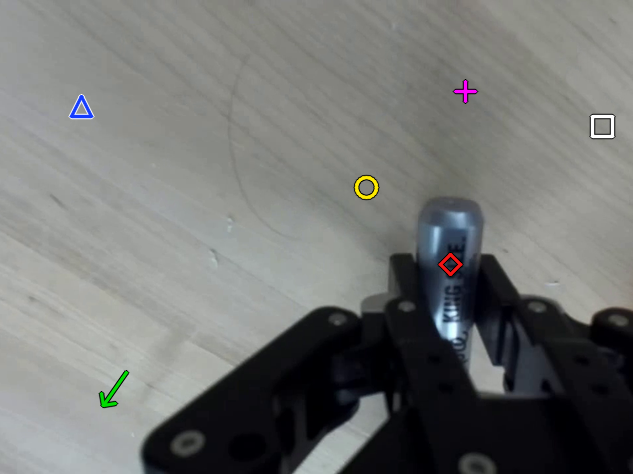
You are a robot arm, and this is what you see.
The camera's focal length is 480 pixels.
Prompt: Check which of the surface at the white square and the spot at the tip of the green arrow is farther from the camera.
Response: The spot at the tip of the green arrow.

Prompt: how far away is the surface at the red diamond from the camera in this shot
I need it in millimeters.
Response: 151 mm.

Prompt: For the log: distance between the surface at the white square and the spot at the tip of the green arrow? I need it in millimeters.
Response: 237 mm.

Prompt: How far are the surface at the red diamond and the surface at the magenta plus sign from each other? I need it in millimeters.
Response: 61 mm.

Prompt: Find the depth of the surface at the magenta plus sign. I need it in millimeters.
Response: 163 mm.

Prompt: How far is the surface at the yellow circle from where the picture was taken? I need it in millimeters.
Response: 179 mm.

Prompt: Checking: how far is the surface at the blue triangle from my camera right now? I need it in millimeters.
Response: 176 mm.

